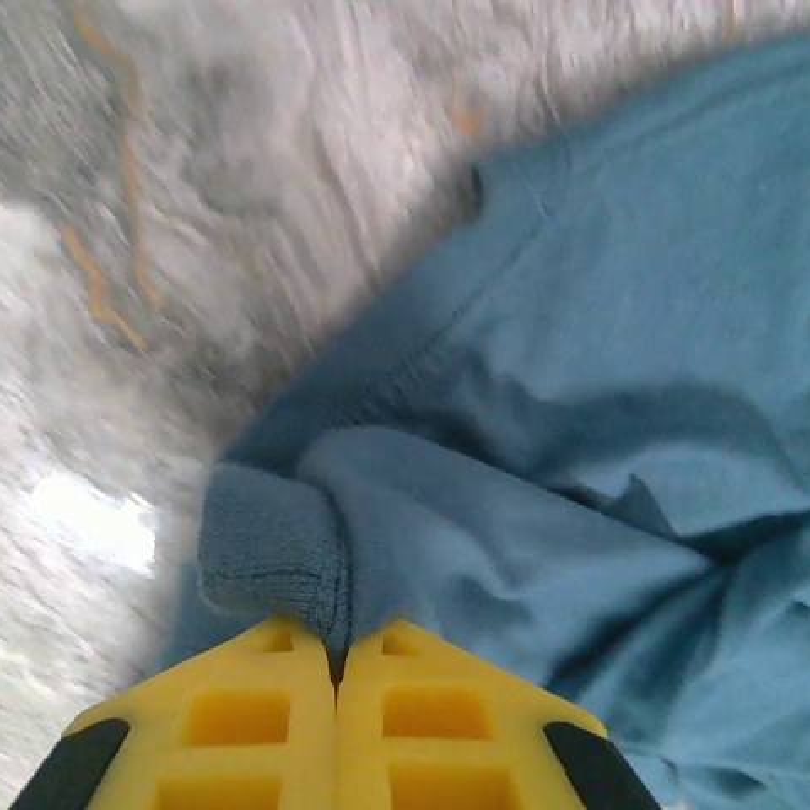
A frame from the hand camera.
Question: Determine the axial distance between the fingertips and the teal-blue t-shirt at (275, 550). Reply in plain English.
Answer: Along where the gripper points, the separation between its tips and the teal-blue t-shirt at (275, 550) is 5 millimetres.

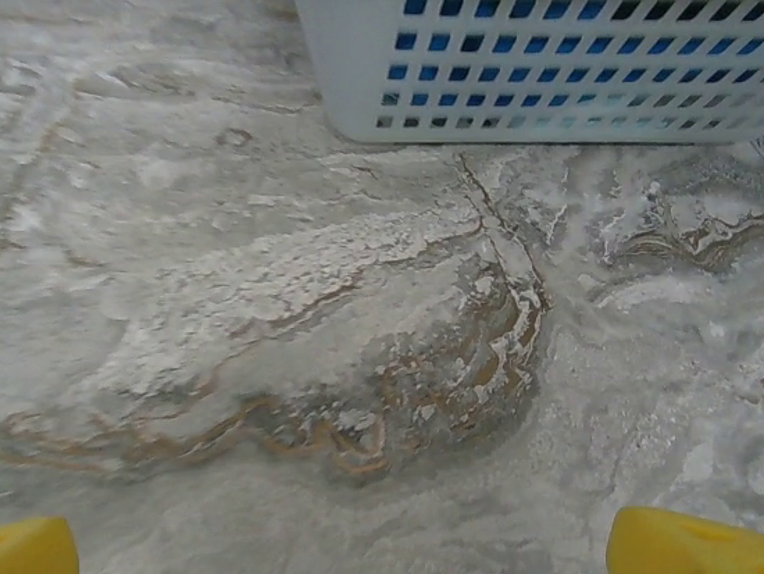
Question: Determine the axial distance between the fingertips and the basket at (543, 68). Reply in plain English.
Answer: Along where the gripper points, the separation between its tips and the basket at (543, 68) is 132 millimetres.

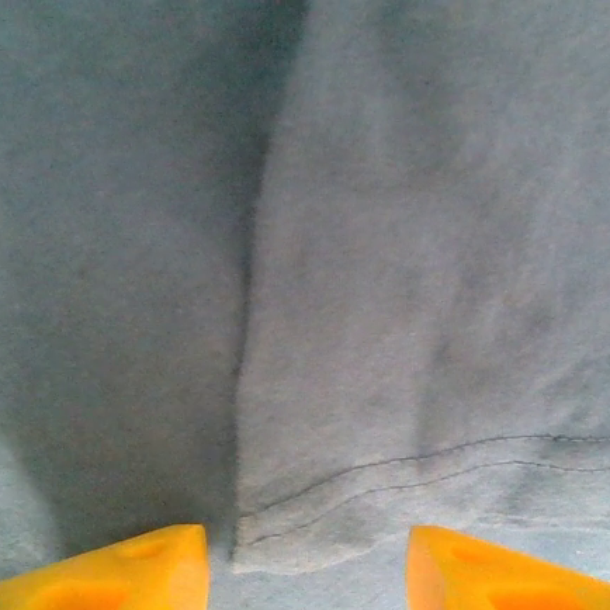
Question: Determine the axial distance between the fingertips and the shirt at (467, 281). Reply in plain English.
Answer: Along where the gripper points, the separation between its tips and the shirt at (467, 281) is 22 millimetres.

